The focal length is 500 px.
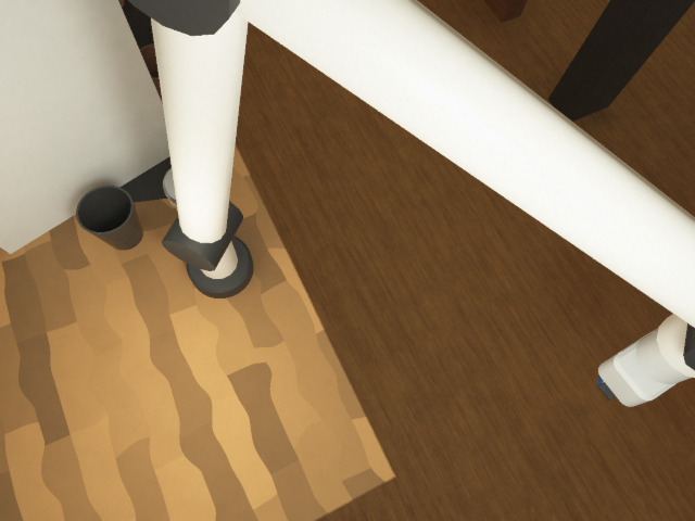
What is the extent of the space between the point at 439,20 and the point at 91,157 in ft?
2.046

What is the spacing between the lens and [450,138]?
0.860 feet

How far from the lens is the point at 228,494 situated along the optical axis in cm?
64.2

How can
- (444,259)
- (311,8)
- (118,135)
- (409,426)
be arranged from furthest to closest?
(444,259)
(409,426)
(118,135)
(311,8)

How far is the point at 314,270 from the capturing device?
1.689 m

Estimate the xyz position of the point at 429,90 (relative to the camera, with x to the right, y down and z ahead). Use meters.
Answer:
(0.041, -0.084, 0.246)

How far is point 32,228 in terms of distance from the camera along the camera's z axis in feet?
2.422

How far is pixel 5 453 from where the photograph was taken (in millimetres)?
645

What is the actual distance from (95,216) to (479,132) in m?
0.646

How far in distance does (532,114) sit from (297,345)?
531 millimetres

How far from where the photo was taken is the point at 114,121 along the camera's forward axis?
69.3 centimetres

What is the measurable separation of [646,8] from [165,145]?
1500 millimetres

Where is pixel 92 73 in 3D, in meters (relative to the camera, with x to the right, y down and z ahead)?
(-0.316, -0.232, 0.614)

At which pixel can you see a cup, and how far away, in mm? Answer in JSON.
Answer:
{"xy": [109, 216], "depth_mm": 755}

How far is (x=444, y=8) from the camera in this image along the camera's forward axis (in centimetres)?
219.7

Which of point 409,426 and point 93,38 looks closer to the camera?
point 93,38

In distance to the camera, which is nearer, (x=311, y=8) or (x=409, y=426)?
(x=311, y=8)

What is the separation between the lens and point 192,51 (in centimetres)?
28.0
